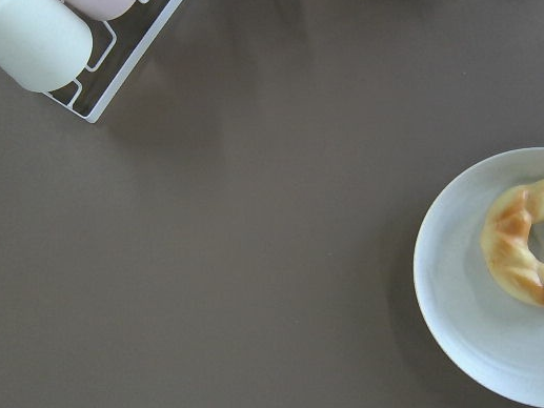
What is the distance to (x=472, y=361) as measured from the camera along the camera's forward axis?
375mm

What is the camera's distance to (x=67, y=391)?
430 millimetres

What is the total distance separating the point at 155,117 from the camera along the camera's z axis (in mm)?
472

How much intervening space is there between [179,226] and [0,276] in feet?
0.59

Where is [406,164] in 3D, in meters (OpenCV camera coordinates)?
(0.118, -0.034, 0.428)

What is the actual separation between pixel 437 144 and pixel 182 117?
9.25 inches

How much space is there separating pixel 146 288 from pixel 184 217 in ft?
0.24

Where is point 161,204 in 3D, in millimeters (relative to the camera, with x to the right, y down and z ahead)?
(-102, 1, 453)

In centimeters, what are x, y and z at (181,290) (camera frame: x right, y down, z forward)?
(-8.0, 7.7, 43.4)

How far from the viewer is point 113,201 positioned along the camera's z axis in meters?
0.46

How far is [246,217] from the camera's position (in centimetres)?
43.9

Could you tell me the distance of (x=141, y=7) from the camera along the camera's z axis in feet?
1.59

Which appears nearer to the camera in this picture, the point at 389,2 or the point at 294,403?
the point at 294,403

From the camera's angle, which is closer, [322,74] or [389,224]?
[389,224]

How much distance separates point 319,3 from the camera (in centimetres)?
47.2

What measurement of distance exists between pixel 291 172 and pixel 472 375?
219mm

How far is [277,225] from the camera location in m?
0.43

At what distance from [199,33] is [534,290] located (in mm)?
375

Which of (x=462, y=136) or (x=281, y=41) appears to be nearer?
(x=462, y=136)

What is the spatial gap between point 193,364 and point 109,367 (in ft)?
0.25

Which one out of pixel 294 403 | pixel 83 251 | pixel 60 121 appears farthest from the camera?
pixel 60 121

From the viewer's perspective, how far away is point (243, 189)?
44.4 centimetres

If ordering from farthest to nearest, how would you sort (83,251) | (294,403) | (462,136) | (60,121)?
(60,121), (83,251), (462,136), (294,403)
